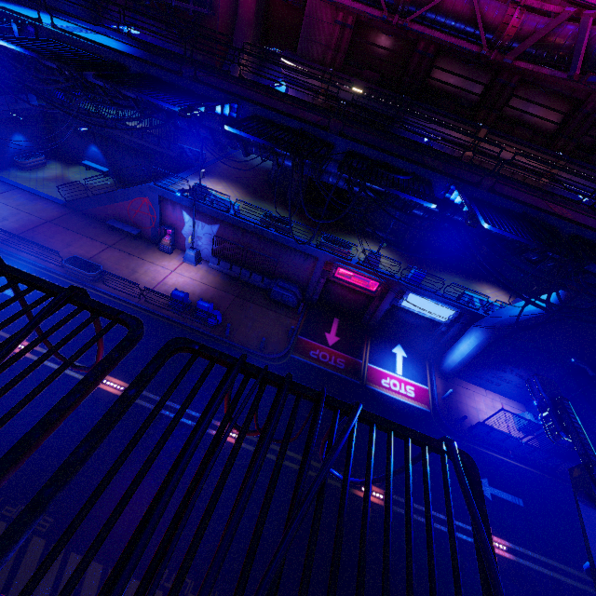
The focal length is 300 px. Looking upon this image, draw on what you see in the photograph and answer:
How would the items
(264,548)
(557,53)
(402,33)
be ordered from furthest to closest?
(402,33) > (557,53) > (264,548)

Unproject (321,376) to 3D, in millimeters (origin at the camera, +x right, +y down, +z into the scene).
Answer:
(1479, 4902, 18562)

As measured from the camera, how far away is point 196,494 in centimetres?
186

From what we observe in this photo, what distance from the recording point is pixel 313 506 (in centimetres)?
1332

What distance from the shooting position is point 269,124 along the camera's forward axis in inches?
392

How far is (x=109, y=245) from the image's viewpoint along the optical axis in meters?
21.8

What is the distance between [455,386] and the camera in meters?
20.8

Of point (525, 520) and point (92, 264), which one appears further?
point (92, 264)

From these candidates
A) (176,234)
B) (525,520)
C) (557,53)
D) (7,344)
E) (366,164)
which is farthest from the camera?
(176,234)

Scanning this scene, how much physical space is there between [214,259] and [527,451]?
77.6ft

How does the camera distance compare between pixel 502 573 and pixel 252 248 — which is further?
pixel 252 248

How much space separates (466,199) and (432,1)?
12.4 metres

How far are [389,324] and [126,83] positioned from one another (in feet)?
67.9

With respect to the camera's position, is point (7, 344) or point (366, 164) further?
point (366, 164)

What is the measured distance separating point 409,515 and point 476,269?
26389 mm

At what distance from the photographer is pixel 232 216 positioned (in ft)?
66.5

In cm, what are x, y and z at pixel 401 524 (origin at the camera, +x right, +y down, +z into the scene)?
(478, 1044, 1372)

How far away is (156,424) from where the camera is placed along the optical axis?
14.1m

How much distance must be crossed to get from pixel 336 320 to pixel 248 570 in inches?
835

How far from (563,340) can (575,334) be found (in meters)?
0.61

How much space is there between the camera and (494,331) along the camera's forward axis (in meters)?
18.0

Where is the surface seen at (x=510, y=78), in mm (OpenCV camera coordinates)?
(12150, -12522, 17016)

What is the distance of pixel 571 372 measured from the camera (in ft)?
61.0
